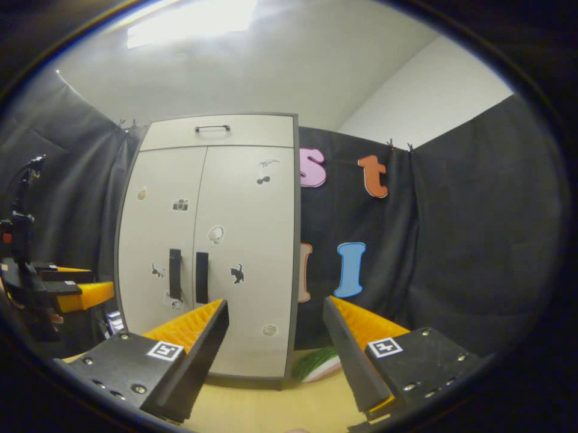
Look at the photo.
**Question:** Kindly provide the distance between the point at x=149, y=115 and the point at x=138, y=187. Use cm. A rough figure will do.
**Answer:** ~226 centimeters

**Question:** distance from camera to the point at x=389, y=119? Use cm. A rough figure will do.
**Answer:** ~142 centimeters

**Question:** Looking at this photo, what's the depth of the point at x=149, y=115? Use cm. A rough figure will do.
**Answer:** ~167 centimeters

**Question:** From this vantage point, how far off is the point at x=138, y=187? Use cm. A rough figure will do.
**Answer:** ~44 centimeters

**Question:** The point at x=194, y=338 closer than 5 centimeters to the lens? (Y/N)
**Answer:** N

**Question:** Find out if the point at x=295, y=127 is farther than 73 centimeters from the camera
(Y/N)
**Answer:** N

